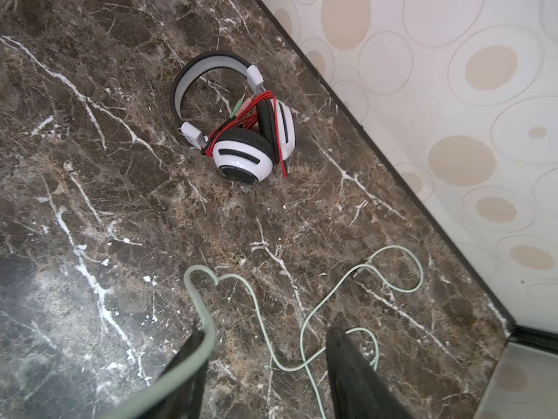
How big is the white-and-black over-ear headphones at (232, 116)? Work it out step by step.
Actual span ≈ 22.8 cm
Edge pixels: (189, 62), (272, 166)
Apparent span = √((272 − 189)² + (166 − 62)²) = 133 px
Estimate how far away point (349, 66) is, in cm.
48.7
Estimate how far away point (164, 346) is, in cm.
34.9
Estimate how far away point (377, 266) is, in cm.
46.5
